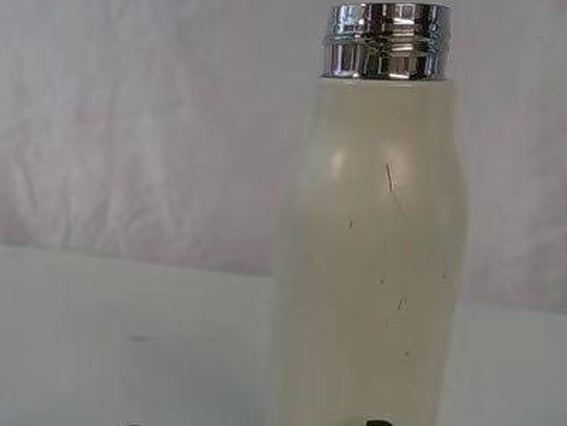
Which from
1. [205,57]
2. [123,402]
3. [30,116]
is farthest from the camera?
[30,116]

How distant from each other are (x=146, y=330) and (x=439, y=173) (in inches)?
13.10

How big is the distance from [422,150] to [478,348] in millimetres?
317

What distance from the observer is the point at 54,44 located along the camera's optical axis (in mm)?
637

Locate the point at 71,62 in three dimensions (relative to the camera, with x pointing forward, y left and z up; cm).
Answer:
(63.7, 24.5, 17.3)

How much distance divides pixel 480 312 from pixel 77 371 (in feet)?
1.153

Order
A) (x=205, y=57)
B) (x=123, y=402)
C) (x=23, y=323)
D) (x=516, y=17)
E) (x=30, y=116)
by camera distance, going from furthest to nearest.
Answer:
(x=30, y=116), (x=205, y=57), (x=516, y=17), (x=23, y=323), (x=123, y=402)

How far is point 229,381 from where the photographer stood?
37.7 centimetres

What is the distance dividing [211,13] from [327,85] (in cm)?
44.9

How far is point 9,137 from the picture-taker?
679mm

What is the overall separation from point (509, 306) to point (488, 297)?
2.2 centimetres

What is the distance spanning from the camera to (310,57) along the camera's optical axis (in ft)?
1.879

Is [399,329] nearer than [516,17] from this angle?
Yes

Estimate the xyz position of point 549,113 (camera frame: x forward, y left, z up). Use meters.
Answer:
(0.540, -0.242, 0.089)

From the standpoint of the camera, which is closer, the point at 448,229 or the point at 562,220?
the point at 448,229

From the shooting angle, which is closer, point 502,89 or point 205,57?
point 502,89

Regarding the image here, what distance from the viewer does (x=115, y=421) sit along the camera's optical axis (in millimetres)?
325

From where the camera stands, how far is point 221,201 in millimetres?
634

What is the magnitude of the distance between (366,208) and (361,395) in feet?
0.205

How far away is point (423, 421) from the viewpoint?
0.642 feet

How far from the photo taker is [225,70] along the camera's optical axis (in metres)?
0.597

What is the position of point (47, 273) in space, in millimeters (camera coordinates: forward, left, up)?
(561, 247, -63)

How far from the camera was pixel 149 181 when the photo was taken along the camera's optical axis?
0.649 meters
